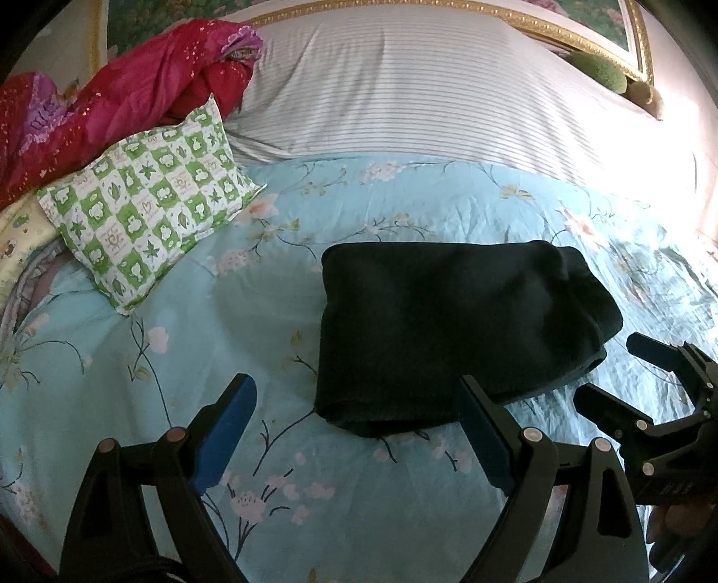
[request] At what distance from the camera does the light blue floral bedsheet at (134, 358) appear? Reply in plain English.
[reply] Relative to the camera, the light blue floral bedsheet at (134, 358) sits at a depth of 201 mm.
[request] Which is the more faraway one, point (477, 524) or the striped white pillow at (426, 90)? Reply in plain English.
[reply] Between point (477, 524) and the striped white pillow at (426, 90), the more distant from the lens is the striped white pillow at (426, 90).
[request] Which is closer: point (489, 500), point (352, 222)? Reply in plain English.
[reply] For point (489, 500) versus point (352, 222), closer to the camera is point (489, 500).
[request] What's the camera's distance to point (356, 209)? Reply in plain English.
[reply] The image puts point (356, 209) at a depth of 404 mm.
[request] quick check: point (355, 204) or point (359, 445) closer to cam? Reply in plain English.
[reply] The nearer to the camera, of point (355, 204) and point (359, 445), is point (359, 445).
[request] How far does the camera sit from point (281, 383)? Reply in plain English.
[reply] The range from the camera to point (281, 383) is 209 mm.
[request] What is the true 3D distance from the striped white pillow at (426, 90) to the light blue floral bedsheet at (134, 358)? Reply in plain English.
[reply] The real-world distance between the striped white pillow at (426, 90) and the light blue floral bedsheet at (134, 358) is approximately 595 mm.
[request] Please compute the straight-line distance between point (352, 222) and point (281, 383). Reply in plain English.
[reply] Between point (352, 222) and point (281, 383), the distance is 255 mm.
